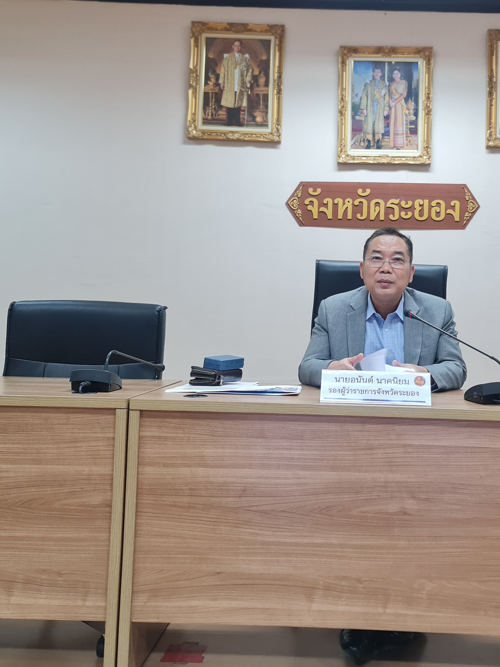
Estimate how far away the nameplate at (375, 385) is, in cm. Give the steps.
Edge pixels: (321, 383), (430, 386)
Actual size across the view ~ 30.3 cm
Size in the image = sqrt((430 - 321)**2 + (386 - 383)**2) = 109 px
Focal length ~ 700 px
Distance = focal length * actual size / size in the image = 700 * 30.3 / 109 = 194.6 cm
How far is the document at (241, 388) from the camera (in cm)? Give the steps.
Edge pixels: (166, 389), (300, 391)
Actual size across the view ~ 42.0 cm
Size in the image = sqrt((300 - 166)**2 + (391 - 389)**2) = 134 px
Distance = focal length * actual size / size in the image = 700 * 42.0 / 134 = 219.4 cm
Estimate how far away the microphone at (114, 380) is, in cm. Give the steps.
Edge pixels: (72, 391), (161, 363)
Actual size across the view ~ 29.2 cm
Size in the image = sqrt((161 - 72)**2 + (391 - 363)**2) = 93 px
Distance = focal length * actual size / size in the image = 700 * 29.2 / 93 = 219.8 cm
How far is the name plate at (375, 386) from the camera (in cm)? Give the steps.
Edge pixels: (320, 384), (431, 387)
Actual size across the view ~ 30.6 cm
Size in the image = sqrt((431 - 320)**2 + (387 - 384)**2) = 111 px
Distance = focal length * actual size / size in the image = 700 * 30.6 / 111 = 193.0 cm
